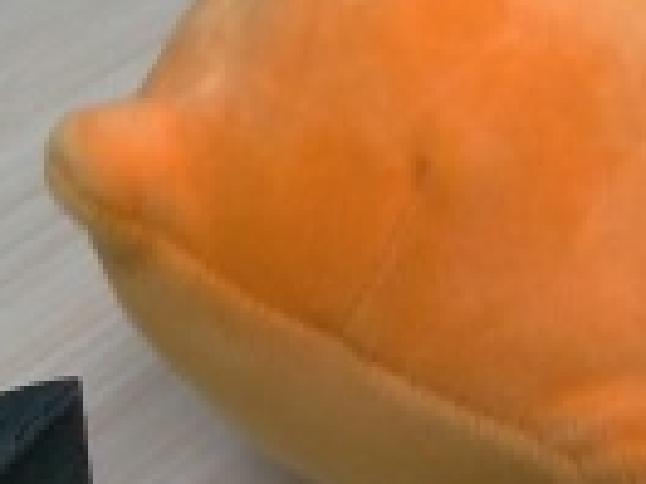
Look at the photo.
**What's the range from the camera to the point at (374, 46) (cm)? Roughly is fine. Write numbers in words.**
fourteen centimetres

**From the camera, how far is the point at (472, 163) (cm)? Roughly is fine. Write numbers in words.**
fourteen centimetres

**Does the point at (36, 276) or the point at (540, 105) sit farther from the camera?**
the point at (36, 276)

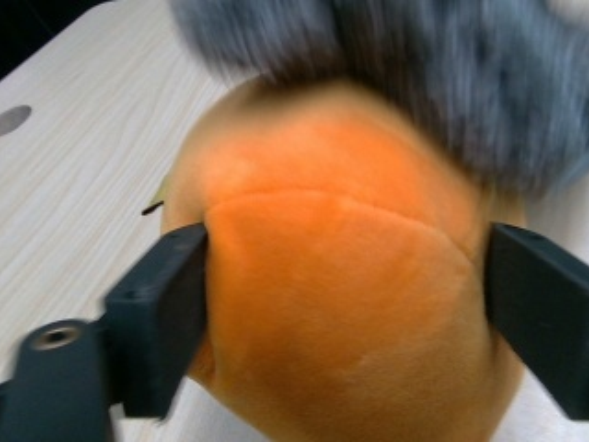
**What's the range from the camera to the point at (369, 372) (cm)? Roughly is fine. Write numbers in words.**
eight centimetres

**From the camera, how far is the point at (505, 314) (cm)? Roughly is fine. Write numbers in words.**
eight centimetres

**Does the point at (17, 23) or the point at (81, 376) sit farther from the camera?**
the point at (17, 23)

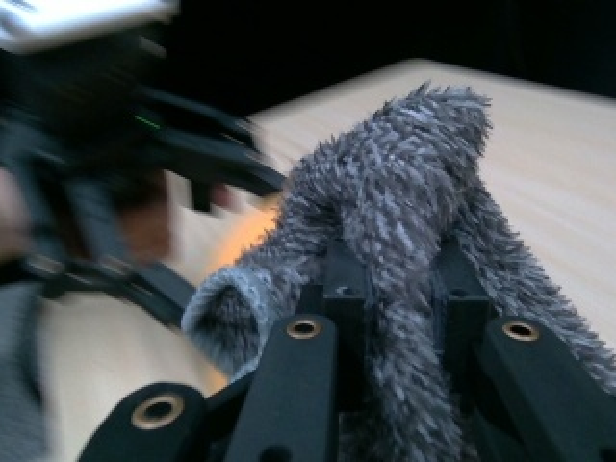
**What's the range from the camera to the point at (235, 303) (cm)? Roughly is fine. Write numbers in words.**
ten centimetres

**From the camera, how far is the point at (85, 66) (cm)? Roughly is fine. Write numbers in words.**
seventeen centimetres

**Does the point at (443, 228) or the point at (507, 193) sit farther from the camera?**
the point at (507, 193)

